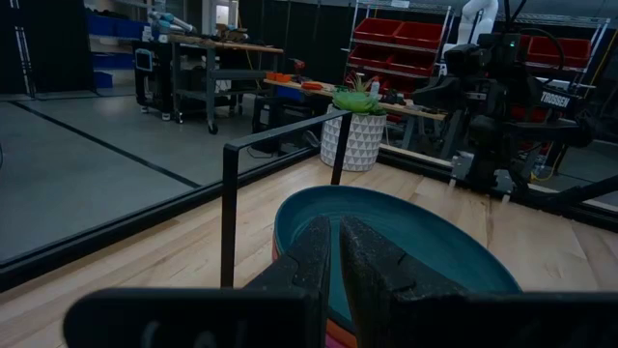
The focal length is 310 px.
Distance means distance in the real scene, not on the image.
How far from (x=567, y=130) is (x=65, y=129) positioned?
385.4 cm

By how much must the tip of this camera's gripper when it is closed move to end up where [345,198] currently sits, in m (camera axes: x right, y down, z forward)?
(0.025, 0.003, 0.210)

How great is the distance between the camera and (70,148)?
2.649 metres

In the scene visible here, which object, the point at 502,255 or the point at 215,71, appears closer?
the point at 502,255

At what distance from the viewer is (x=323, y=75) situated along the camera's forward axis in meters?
4.270

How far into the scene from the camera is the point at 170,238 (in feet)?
1.267

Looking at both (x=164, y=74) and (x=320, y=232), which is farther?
(x=164, y=74)

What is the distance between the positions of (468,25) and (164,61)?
323.9cm

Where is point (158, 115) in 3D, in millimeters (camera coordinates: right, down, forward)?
(-1948, -787, 3986)

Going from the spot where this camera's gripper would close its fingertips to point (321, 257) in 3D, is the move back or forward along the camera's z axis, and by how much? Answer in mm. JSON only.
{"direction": "back", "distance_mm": 37}

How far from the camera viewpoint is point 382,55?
4010 millimetres

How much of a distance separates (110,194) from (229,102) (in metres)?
2.408

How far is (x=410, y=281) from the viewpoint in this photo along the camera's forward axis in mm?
62

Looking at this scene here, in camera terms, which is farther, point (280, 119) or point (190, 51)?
point (190, 51)

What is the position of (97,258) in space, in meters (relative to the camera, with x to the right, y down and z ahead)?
(-0.230, 0.088, 0.333)

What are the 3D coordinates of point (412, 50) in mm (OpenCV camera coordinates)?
(1255, -1555, 3837)

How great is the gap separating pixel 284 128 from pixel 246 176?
331mm

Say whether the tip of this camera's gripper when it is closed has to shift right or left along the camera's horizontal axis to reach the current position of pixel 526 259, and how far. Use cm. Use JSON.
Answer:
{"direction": "right", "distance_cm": 30.9}

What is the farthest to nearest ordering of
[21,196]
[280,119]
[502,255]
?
[280,119] → [21,196] → [502,255]

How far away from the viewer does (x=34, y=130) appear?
2.893 m

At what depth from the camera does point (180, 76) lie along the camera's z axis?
366.3cm

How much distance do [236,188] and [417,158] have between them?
67.5 cm

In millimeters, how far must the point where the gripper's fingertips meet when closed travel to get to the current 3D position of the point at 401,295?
52

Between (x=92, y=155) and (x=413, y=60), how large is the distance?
3.604m

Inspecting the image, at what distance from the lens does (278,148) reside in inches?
126.28

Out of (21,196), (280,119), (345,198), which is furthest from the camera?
(280,119)

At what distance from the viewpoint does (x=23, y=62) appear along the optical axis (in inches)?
144.61
